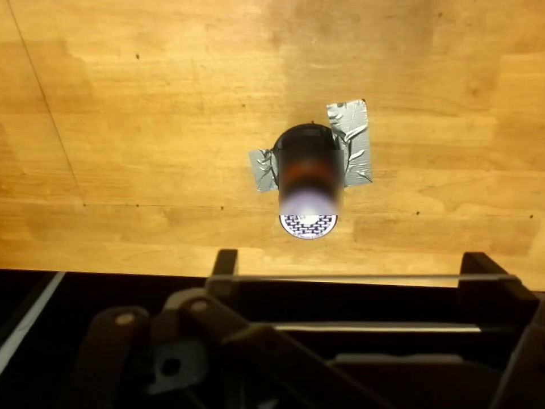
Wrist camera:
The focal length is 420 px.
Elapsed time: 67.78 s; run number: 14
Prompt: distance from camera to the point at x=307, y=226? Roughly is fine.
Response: Around 47 cm

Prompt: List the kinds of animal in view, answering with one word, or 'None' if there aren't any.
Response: None

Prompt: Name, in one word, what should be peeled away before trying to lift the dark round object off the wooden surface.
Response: Tape

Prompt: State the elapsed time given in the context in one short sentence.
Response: The elapsed time is 67.78 s.

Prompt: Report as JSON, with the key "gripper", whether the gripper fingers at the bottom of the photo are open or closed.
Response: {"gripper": "open"}

